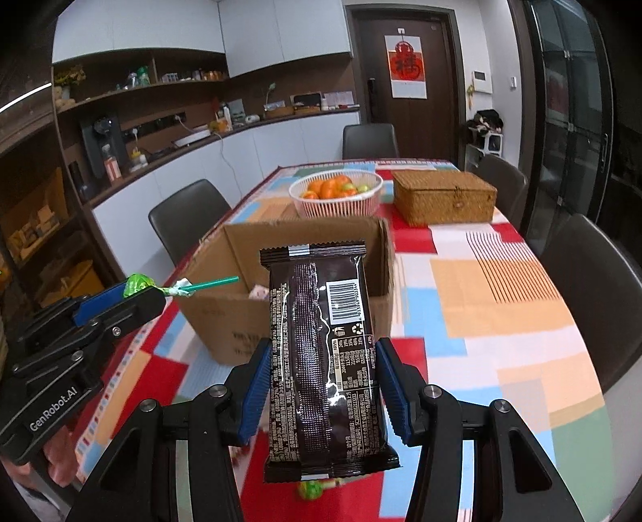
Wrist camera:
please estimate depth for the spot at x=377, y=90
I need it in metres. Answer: About 1.911 metres
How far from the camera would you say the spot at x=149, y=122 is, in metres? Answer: About 1.224 metres
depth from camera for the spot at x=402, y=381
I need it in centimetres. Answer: About 7.9 centimetres
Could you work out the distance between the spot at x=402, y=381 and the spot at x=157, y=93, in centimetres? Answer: About 205.4 centimetres
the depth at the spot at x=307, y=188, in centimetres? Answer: About 74.4 centimetres
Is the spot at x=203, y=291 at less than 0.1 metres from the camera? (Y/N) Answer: N
